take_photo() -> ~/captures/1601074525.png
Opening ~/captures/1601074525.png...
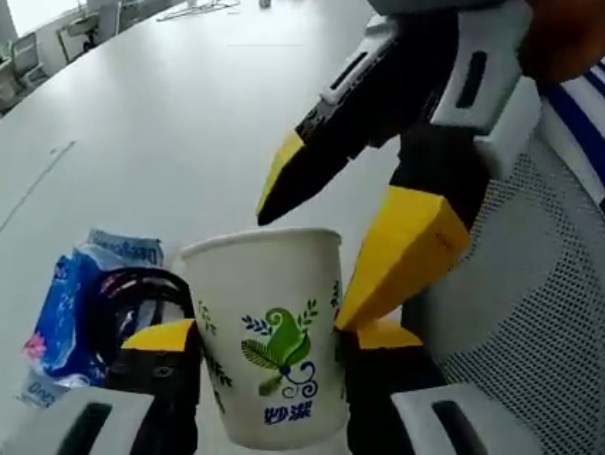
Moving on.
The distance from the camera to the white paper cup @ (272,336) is 9.1 centimetres.
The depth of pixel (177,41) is 74.9 centimetres.
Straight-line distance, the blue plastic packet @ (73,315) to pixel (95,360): 4.5 centimetres.
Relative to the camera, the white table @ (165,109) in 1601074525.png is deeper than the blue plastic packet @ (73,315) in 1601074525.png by 27.3 centimetres.
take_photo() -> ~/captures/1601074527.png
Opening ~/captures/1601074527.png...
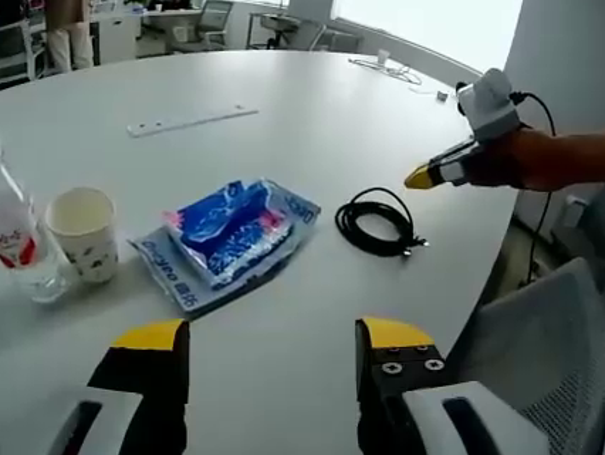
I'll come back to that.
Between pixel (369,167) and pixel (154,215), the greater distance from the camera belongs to pixel (369,167).
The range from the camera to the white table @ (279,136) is 55.9 centimetres.
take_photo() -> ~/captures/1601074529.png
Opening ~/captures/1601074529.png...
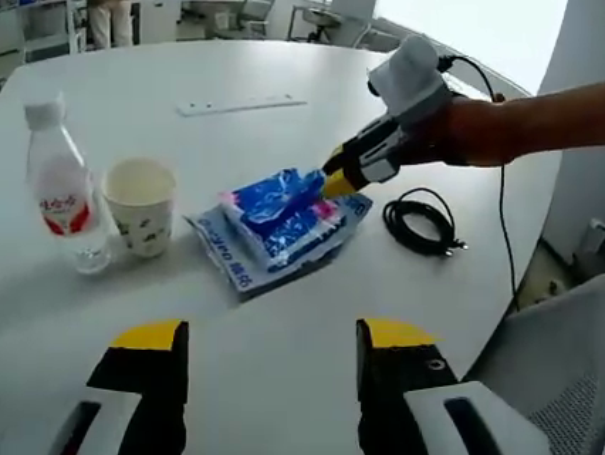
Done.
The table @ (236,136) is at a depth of 47.1 centimetres.
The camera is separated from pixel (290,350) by 25.1 centimetres.
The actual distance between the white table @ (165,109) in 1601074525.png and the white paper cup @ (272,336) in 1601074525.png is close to 50.9 centimetres.
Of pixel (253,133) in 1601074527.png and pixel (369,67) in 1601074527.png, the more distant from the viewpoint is pixel (369,67) in 1601074527.png.
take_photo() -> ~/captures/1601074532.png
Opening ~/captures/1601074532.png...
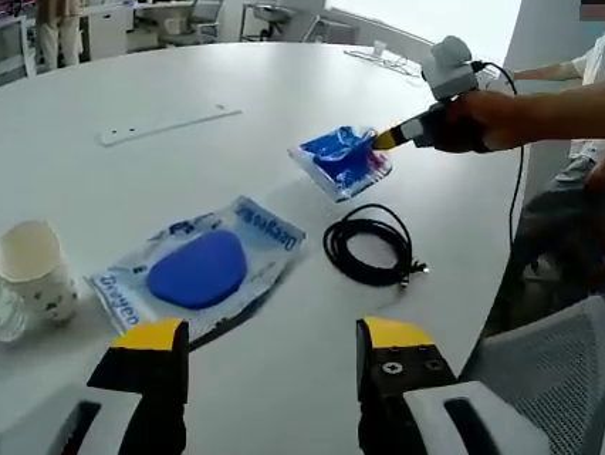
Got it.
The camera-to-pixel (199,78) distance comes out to 67.5 centimetres.
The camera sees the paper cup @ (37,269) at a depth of 16.6 centimetres.
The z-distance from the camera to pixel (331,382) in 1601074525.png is 9.8 centimetres.
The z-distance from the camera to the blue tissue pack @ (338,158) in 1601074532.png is 37.5 centimetres.
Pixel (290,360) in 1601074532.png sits 25.1 centimetres from the camera.
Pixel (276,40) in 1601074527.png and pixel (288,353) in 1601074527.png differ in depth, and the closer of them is pixel (288,353) in 1601074527.png.
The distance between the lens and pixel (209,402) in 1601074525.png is 20.1 centimetres.
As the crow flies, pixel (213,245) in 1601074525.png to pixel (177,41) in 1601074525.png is 94.7 centimetres.
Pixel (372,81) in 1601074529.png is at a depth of 25.7 centimetres.
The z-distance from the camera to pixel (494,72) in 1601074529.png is 181.5 centimetres.
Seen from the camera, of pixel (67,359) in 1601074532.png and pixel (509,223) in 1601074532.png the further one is pixel (509,223) in 1601074532.png.
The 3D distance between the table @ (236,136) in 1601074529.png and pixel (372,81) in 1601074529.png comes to 27.9 centimetres.
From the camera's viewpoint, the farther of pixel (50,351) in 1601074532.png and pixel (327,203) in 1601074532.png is pixel (327,203) in 1601074532.png.
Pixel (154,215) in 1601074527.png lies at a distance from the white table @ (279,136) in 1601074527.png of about 30.3 centimetres.
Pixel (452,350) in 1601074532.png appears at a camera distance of 28.4 centimetres.
